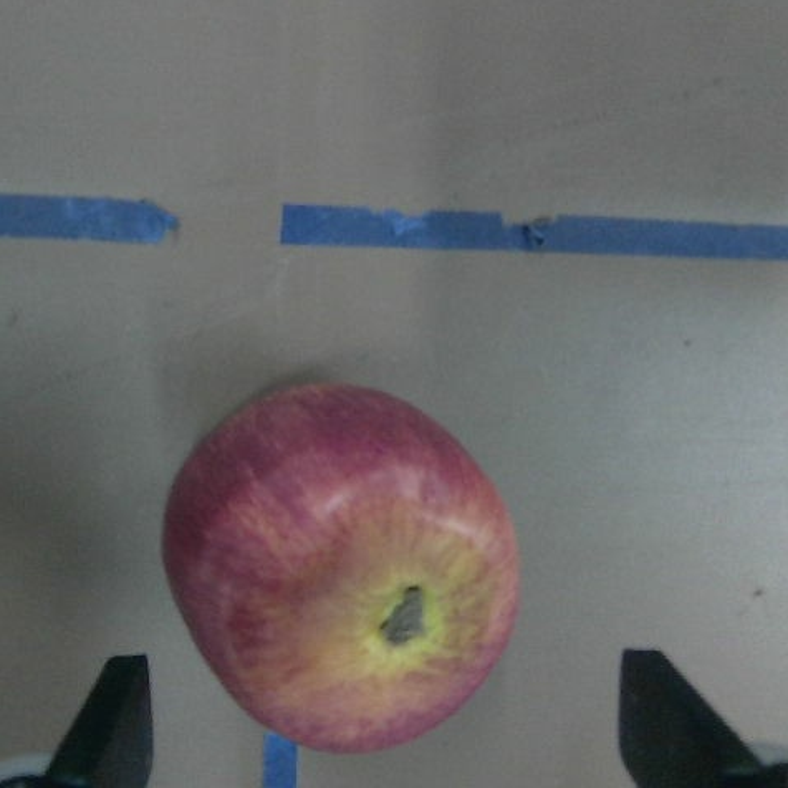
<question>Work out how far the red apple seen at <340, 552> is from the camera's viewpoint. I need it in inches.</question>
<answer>5.7 inches</answer>
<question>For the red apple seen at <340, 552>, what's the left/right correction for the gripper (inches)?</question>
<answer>0.3 inches left</answer>
